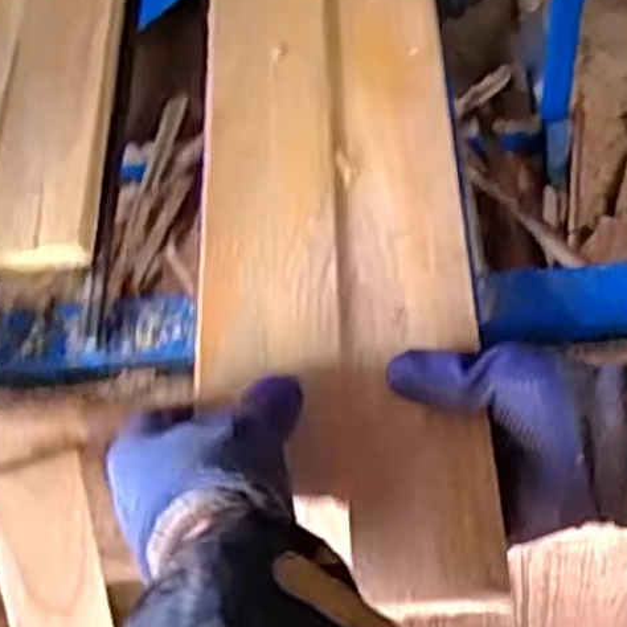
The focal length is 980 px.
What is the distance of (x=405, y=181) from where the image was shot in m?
0.576

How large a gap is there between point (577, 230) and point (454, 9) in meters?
0.505

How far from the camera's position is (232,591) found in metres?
0.297

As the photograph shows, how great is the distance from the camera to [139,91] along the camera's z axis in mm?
1545

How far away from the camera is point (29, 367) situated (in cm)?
56.2

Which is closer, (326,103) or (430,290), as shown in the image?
(430,290)

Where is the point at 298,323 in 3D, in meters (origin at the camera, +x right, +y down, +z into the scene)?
(-0.007, 0.005, 0.518)

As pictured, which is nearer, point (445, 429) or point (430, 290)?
point (445, 429)

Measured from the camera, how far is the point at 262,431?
1.421 feet

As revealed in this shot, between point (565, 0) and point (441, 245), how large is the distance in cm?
109.8

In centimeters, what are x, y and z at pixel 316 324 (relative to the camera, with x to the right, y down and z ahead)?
(0.3, 0.6, 51.8)

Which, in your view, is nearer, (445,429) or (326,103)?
(445,429)

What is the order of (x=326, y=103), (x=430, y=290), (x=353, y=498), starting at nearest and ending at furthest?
(x=353, y=498), (x=430, y=290), (x=326, y=103)

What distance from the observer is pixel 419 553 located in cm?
44.6

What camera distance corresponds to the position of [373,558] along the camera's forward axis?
0.447 metres

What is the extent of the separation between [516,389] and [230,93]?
10.68 inches

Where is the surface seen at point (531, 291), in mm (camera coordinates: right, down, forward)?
(124, -13, 546)

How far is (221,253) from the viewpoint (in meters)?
0.542

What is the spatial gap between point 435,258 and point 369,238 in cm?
3.9

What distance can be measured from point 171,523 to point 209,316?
0.508ft

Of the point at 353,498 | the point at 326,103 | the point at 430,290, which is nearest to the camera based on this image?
the point at 353,498

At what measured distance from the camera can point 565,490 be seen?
43.3 cm

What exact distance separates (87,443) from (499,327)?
0.808 ft
